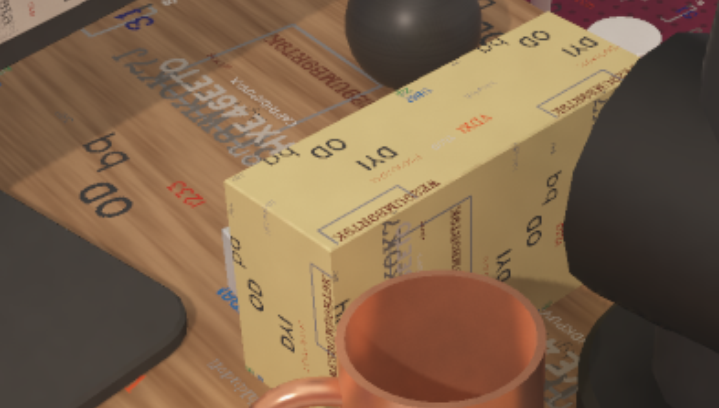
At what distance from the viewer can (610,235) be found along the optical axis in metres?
0.56

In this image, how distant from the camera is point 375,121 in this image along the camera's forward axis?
64.7 cm

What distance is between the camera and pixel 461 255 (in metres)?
0.64

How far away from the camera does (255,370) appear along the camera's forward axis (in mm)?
670

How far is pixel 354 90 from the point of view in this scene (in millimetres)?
838

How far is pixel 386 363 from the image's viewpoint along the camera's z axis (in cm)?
58.7
